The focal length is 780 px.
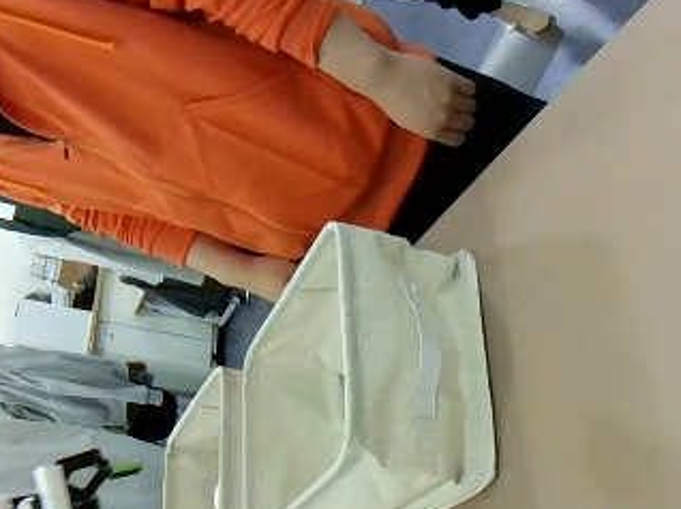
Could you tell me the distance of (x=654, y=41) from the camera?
1.691 feet

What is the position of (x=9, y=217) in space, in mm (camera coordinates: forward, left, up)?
(2491, 1126, 149)

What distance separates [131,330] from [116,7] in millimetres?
3597

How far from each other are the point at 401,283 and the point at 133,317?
3.807 meters

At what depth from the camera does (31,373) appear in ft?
8.668

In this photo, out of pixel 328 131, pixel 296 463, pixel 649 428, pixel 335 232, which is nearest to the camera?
pixel 649 428

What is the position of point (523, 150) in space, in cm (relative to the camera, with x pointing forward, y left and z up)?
(64.0, -15.3, 8.9)

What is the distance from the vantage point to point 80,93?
81.4 cm

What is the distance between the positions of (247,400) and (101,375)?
2.151 metres

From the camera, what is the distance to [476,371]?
1.998 ft

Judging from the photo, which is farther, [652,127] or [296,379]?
[296,379]

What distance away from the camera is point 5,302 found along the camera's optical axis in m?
5.357

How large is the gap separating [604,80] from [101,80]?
20.83 inches

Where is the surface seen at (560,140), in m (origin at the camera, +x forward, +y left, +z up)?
(0.595, -0.172, 0.093)

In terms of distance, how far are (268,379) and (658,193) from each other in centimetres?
48.8

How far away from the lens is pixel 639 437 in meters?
0.452

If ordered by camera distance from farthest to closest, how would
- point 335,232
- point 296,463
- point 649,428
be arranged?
point 296,463, point 335,232, point 649,428

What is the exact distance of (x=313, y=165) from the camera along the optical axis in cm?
92.8

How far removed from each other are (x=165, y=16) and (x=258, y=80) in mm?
127

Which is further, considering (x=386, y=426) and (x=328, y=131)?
(x=328, y=131)

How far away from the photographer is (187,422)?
1014 millimetres

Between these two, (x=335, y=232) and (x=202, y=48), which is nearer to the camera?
(x=335, y=232)

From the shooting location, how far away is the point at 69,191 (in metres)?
0.929
